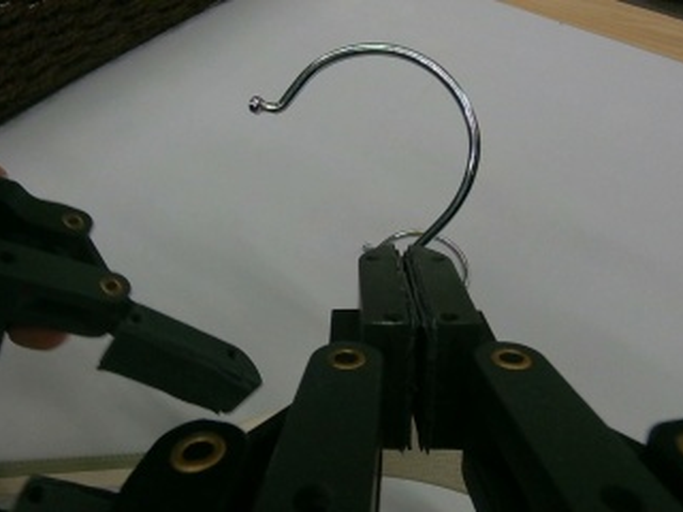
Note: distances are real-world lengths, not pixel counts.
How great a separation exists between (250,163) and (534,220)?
0.160 metres

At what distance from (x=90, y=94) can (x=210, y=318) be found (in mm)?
200

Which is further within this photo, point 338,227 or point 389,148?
point 389,148

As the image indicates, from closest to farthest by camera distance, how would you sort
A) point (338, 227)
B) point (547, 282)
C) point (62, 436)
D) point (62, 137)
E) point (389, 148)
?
1. point (62, 436)
2. point (547, 282)
3. point (338, 227)
4. point (389, 148)
5. point (62, 137)

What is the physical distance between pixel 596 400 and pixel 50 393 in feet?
0.748

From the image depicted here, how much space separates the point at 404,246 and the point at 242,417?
0.109m

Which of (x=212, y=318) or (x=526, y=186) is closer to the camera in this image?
(x=212, y=318)

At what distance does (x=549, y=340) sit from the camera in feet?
0.651

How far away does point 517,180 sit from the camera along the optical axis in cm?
25.1

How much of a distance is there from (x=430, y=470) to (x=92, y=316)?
12.6cm

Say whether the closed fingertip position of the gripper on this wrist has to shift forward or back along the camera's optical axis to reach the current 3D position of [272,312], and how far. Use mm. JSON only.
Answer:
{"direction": "forward", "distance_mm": 104}

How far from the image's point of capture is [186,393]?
0.132m

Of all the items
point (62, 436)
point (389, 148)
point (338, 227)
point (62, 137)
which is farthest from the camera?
point (62, 137)

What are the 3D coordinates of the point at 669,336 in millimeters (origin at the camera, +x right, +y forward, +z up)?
(143, 195, -35)

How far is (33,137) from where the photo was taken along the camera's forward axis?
11.62 inches

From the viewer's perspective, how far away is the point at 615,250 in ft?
0.725

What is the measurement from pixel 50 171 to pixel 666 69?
392 millimetres

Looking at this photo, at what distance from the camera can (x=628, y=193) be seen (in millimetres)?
240

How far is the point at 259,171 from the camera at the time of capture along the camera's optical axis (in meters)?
0.267

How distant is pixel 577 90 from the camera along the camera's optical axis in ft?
0.948

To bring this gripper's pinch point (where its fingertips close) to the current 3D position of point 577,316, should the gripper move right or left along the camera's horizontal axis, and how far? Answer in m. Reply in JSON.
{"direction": "right", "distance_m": 0.092}

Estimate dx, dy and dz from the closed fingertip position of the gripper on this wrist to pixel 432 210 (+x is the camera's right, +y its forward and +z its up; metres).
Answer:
(0.034, 0.131, 0.031)

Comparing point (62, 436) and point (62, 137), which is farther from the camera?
point (62, 137)

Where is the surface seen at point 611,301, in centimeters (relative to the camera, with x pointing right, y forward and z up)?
(12.4, 20.6, -2.1)

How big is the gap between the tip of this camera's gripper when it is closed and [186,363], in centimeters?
6.0

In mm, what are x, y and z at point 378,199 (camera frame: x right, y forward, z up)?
(20, 250, 31)

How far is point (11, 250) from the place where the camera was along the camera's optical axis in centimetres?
11.4
